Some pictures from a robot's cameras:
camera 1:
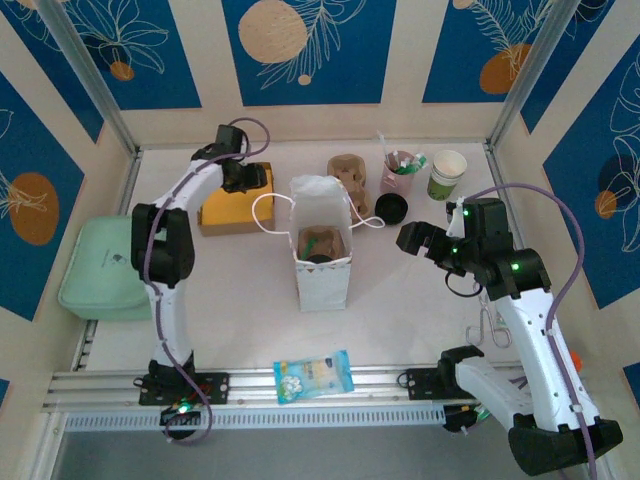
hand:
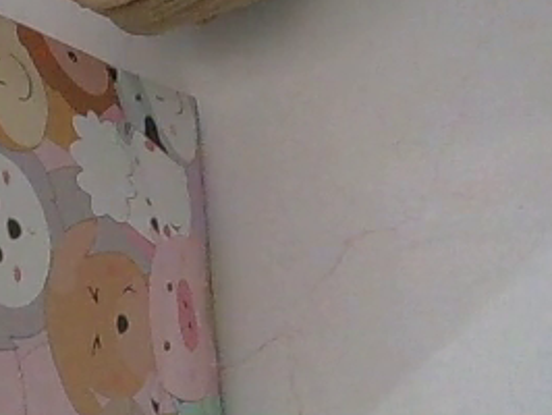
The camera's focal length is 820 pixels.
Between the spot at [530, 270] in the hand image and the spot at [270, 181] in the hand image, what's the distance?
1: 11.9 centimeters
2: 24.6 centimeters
1: 11.9 centimeters
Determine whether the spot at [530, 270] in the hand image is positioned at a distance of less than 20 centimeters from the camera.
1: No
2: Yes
1: No
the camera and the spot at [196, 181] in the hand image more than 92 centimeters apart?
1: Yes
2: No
2: No
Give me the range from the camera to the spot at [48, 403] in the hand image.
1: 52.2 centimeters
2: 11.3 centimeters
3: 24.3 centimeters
3: 24.3 centimeters
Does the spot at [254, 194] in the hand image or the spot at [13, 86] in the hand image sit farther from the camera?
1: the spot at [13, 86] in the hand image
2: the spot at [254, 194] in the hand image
2: the spot at [254, 194] in the hand image
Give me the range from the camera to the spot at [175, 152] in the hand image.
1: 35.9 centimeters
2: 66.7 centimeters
1: 35.9 centimeters
